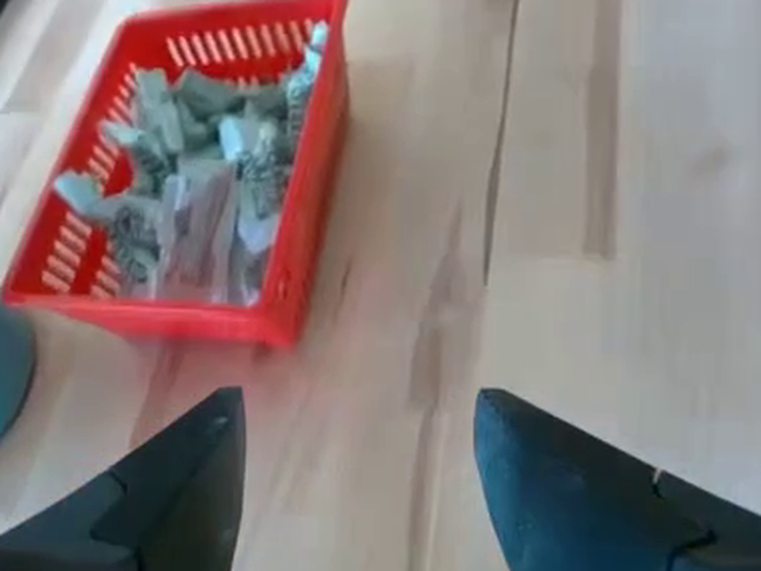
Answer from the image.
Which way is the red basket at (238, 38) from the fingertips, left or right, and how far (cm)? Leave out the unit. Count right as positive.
-4.0
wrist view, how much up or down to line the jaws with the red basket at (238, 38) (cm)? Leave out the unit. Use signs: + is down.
-6.8
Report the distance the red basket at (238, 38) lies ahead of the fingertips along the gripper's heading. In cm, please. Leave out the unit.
21.7
